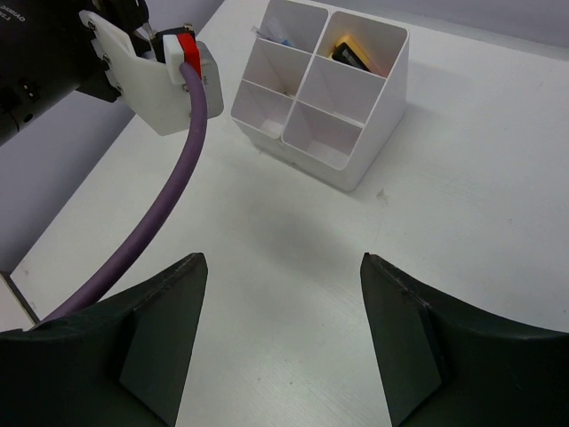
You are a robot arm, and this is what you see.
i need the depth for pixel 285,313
Its depth is about 42.7 centimetres.
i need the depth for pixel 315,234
Its depth is about 45.1 centimetres.
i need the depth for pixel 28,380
Its depth is about 5.2 centimetres.
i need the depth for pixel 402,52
Its depth is about 35.5 centimetres.
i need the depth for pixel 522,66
Its depth is about 43.6 centimetres.
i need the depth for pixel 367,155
Its depth is about 42.9 centimetres.
